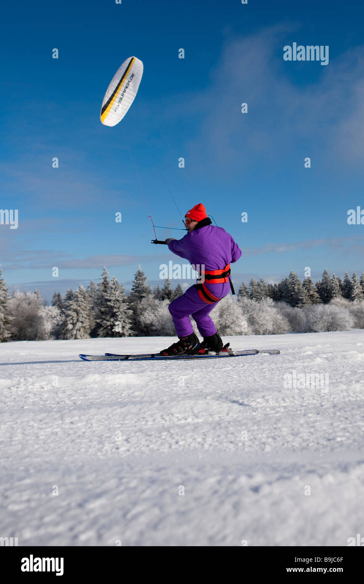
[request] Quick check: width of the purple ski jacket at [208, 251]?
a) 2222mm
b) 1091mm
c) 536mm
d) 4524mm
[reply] c
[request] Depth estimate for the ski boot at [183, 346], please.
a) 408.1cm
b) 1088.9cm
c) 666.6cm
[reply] a
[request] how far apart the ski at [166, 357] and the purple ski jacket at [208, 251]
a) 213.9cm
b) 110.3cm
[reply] b
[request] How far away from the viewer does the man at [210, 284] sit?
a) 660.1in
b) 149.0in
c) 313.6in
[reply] b
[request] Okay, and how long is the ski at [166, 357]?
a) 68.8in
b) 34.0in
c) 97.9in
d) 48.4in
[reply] a
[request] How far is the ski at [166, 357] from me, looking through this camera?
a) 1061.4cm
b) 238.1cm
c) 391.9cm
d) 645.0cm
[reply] c
